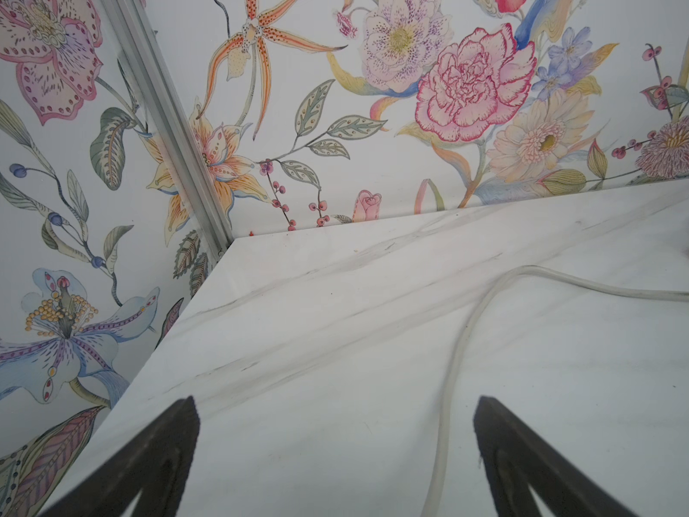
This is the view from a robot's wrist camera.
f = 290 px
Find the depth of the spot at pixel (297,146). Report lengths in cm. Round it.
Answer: 45
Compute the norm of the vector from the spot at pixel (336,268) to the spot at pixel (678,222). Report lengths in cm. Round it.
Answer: 39
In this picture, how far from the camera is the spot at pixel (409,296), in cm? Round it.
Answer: 31
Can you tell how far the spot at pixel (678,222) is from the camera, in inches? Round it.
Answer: 13
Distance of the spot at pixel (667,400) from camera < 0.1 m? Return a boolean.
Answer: False
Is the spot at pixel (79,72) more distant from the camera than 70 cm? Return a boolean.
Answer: False
